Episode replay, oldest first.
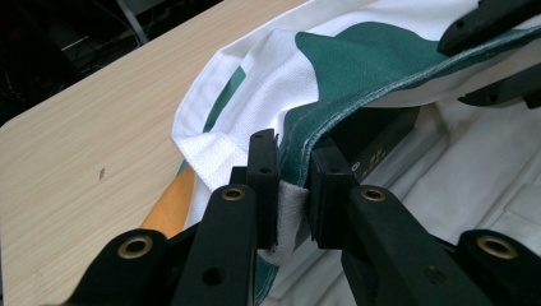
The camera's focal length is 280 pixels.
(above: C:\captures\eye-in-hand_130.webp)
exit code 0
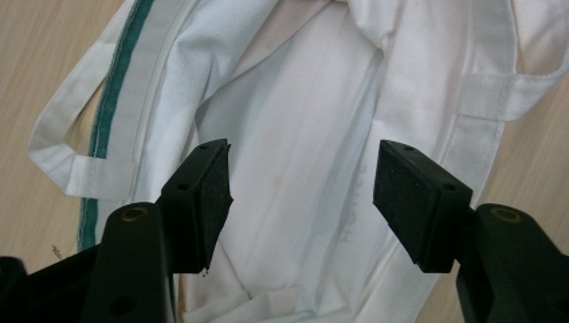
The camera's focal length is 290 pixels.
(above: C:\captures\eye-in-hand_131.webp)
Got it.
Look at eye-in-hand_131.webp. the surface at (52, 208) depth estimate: 10.8in.
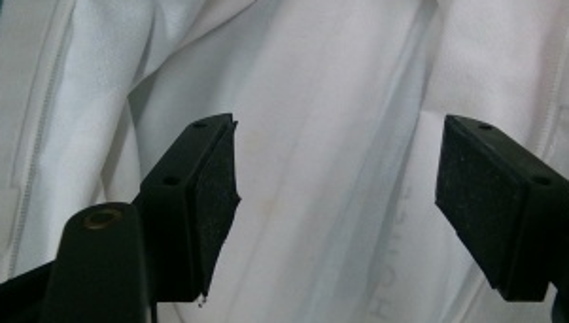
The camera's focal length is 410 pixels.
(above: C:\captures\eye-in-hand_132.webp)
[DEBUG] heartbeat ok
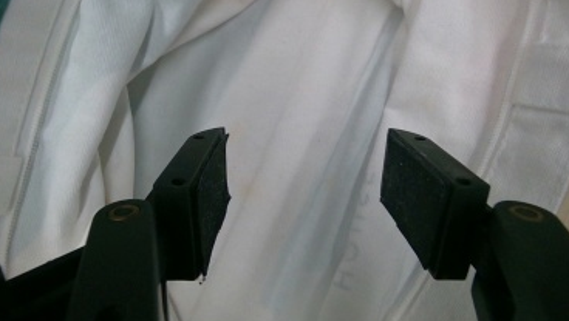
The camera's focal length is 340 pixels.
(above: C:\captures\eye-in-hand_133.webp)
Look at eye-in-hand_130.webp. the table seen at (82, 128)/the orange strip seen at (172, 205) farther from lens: The table.
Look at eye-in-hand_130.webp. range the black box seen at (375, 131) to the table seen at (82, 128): 14.1in.
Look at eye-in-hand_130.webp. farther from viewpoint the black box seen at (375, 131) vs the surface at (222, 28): The surface at (222, 28).
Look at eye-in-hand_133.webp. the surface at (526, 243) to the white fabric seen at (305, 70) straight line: 5.5in.
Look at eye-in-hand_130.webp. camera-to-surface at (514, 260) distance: 2.1in.
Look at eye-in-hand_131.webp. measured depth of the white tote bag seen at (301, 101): 9.0in.
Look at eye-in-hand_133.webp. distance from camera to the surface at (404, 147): 3.8in.
